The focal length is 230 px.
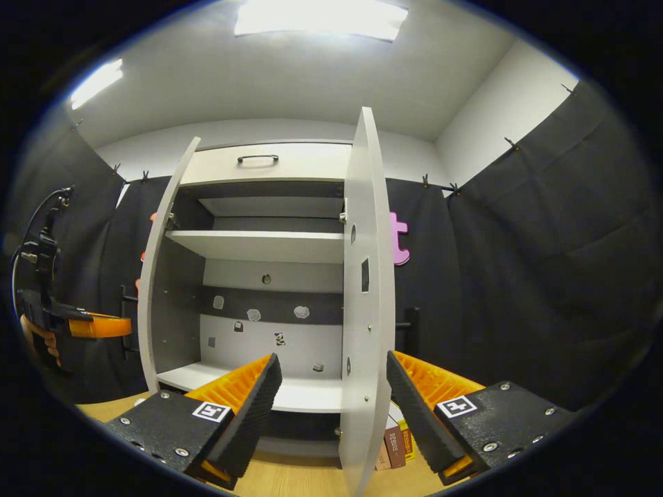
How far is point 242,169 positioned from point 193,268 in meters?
0.43

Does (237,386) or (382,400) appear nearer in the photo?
(237,386)

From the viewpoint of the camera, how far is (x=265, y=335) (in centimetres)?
71.3

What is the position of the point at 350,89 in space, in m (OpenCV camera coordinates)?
(0.199, -1.850, 1.700)

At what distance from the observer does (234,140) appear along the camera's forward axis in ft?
6.16

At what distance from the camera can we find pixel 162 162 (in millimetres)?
1641

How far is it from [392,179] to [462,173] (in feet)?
3.67

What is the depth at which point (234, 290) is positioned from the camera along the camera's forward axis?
2.488 feet

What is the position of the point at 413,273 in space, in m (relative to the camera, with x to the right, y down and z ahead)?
(0.392, 0.135, 1.004)

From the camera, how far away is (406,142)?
225.5 cm

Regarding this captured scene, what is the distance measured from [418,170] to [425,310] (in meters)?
1.77

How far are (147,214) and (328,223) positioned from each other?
3.511ft

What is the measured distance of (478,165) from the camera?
152.4 cm

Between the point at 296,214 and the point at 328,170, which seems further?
the point at 296,214

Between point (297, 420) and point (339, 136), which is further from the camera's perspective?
point (339, 136)

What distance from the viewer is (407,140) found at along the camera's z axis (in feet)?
7.46

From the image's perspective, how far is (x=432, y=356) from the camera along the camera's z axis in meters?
0.84

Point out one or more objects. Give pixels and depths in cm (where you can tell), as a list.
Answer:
- tall cabinet [259, 276]: 78.9 cm
- books [397, 442]
